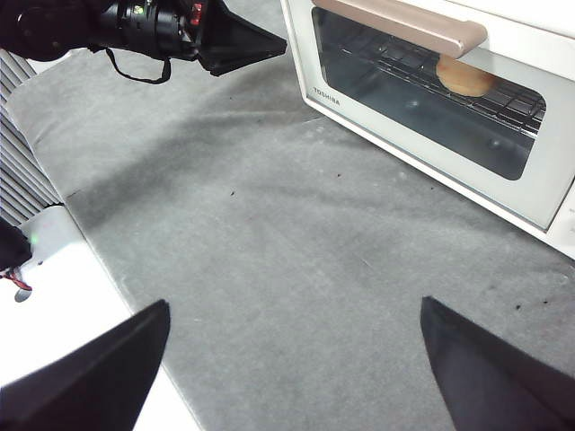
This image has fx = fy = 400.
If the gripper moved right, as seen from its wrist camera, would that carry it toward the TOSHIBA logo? Yes
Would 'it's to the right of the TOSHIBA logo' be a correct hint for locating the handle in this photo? Yes
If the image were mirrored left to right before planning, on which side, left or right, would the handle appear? Left
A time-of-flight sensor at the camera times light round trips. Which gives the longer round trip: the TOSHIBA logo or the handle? The TOSHIBA logo
